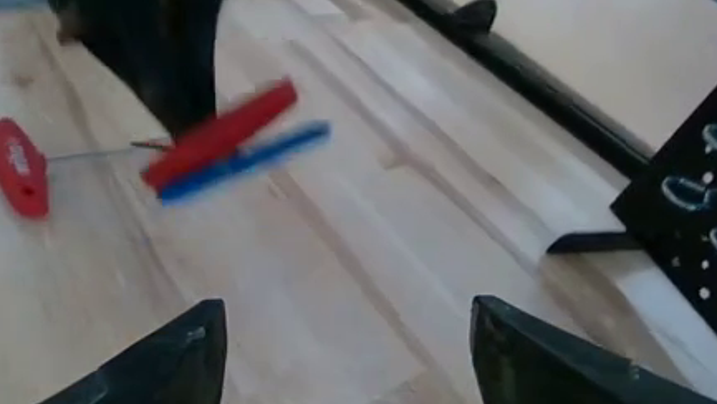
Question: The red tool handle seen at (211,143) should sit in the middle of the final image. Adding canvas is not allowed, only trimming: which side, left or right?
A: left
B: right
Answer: B

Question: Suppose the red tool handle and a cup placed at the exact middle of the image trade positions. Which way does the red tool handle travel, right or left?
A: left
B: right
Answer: B

